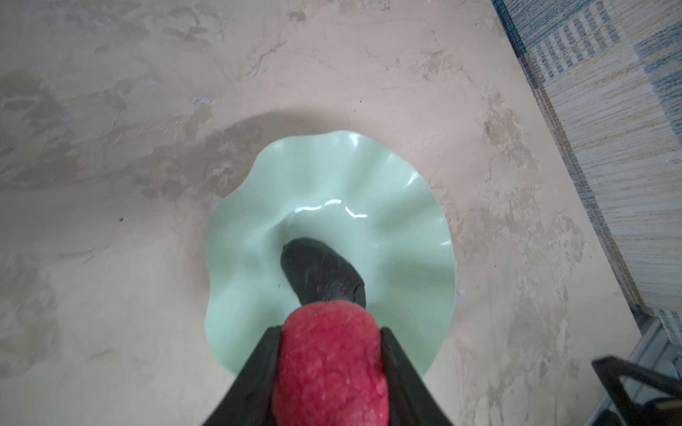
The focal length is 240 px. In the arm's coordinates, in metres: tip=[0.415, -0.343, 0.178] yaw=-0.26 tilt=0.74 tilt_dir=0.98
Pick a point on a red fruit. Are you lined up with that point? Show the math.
Red fruit: at (328, 365)
Spot straight below the gripper: (326, 344)
Offset right in the image ≈ -0.004 m
Offset up in the image ≈ 0.000 m
Image right, in the arm's axes = (cos(yaw), sin(yaw)) = (cos(-0.26), sin(-0.26)) = (0.966, -0.257)
Image up, in the arm's axes = (-sin(yaw), cos(yaw)) = (0.257, 0.966)
Move = offset right × image right + offset up × image up = -0.004 × (0.966, -0.257) + 0.000 × (0.257, 0.966) = (-0.004, 0.001) m
Target = tip + move = (0.415, -0.343) + (-0.004, 0.001) = (0.411, -0.342) m
Distance to move = √((-0.004)² + 0.001²) = 0.004 m
Lined up (within 0.02 m)? 0.004 < 0.02, so yes
